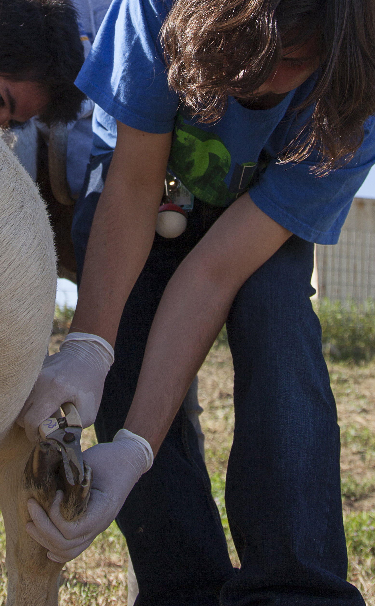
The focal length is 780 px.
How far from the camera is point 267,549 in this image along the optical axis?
152 cm

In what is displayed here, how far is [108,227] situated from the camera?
72.3 inches

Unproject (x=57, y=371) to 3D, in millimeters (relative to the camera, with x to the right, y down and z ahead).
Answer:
(-250, 131, 1530)

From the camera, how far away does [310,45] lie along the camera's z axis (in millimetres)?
1567

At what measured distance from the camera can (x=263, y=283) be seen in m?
1.78

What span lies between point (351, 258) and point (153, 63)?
915cm

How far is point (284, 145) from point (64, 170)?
0.81 m

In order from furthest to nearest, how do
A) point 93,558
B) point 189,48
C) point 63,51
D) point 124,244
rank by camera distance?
point 93,558
point 63,51
point 124,244
point 189,48

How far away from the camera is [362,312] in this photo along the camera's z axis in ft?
31.3

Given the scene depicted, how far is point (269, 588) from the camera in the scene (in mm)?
1522

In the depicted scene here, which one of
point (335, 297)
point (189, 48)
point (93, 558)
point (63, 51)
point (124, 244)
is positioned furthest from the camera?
point (335, 297)

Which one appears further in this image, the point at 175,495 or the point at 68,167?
the point at 68,167

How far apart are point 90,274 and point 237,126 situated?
48 centimetres

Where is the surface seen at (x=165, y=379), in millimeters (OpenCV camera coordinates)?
(-48, 167, 1712)

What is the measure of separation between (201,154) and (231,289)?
1.18ft

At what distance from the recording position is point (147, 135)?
1.83 m

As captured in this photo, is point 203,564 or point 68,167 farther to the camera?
point 68,167

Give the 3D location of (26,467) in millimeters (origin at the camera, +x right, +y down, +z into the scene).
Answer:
(-278, 283, 1377)

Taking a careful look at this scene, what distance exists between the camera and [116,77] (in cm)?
183

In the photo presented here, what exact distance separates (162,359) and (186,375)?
2.6 inches

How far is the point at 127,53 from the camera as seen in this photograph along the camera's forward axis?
1.81 m

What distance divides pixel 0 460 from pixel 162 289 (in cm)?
69

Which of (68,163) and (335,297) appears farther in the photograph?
(335,297)
